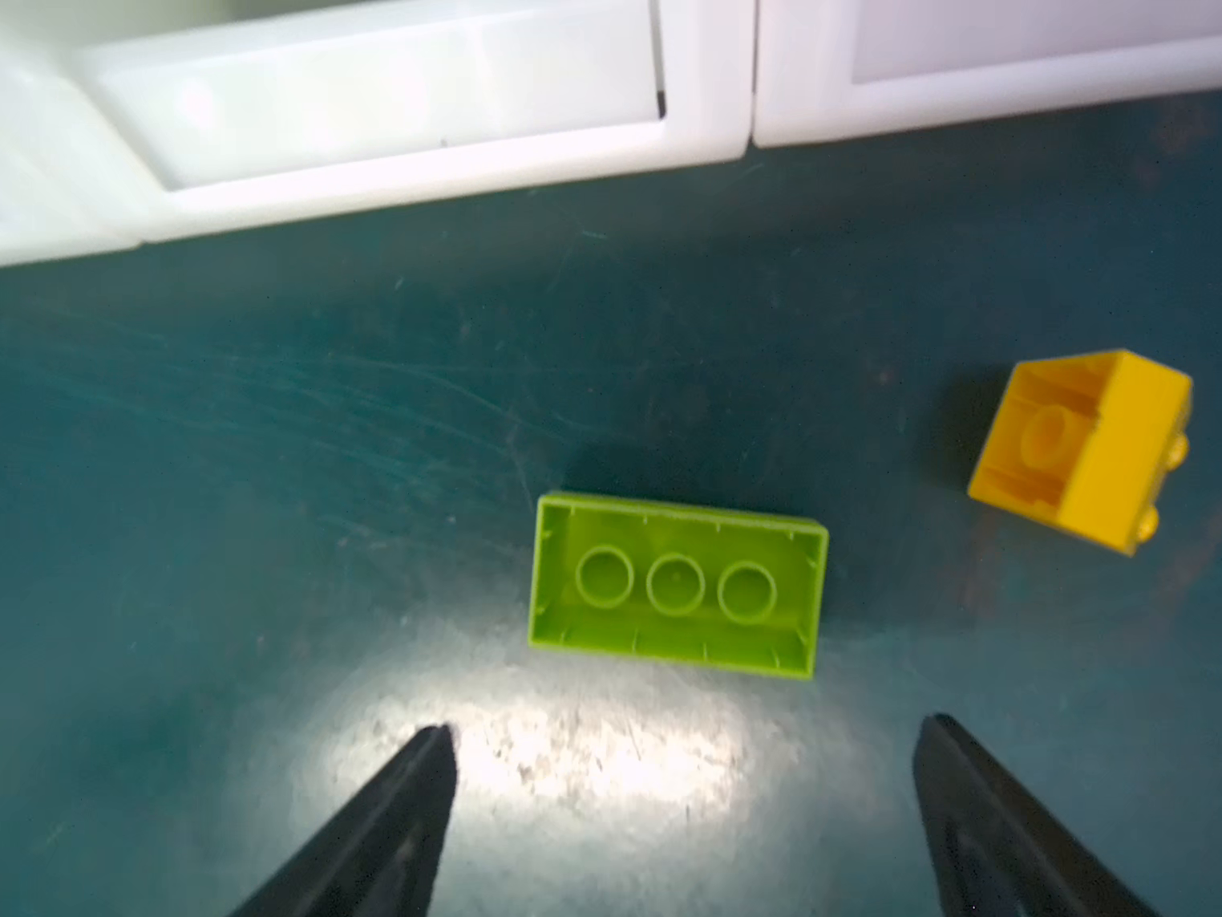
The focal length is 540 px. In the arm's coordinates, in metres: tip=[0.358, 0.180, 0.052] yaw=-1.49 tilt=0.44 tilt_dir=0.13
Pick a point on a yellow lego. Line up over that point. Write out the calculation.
Yellow lego: pixel (1083, 449)
Going straight down, the gripper lands at: (683, 677)
Offset right in the picture ≈ 0.074 m
Offset up in the picture ≈ 0.053 m
Picture right, in the arm's axes = (cos(yaw), sin(yaw)) = (cos(-1.49), sin(-1.49)) = (0.081, -0.997)
Picture up, in the arm's axes = (-sin(yaw), cos(yaw)) = (0.997, 0.081)
Move = offset right * picture right + offset up * picture up = 0.074 * (0.081, -0.997) + 0.053 * (0.997, 0.081) = (0.059, -0.069) m
Target = tip + move = (0.358, 0.180) + (0.059, -0.069) = (0.417, 0.111) m
Length of the move = sqrt(0.059^2 + (-0.069)^2) = 0.091 m
Lined up to begin with (within 0.02 m)? 0.091 >= 0.02, so no
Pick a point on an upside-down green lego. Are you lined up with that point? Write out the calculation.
Upside-down green lego: pixel (680, 584)
Going straight down, the gripper lands at: (683, 677)
Offset right in the picture ≈ -0.001 m
Offset up in the picture ≈ 0.024 m
Picture right, in the arm's axes = (cos(yaw), sin(yaw)) = (cos(-1.49), sin(-1.49)) = (0.081, -0.997)
Picture up, in the arm's axes = (-sin(yaw), cos(yaw)) = (0.997, 0.081)
Move = offset right * picture right + offset up * picture up = -0.001 * (0.081, -0.997) + 0.024 * (0.997, 0.081) = (0.024, 0.003) m
Target = tip + move = (0.358, 0.180) + (0.024, 0.003) = (0.382, 0.183) m
Length of the move = sqrt(0.024^2 + 0.003^2) = 0.024 m
Lined up (within 0.02 m)? 0.024 >= 0.02, so no
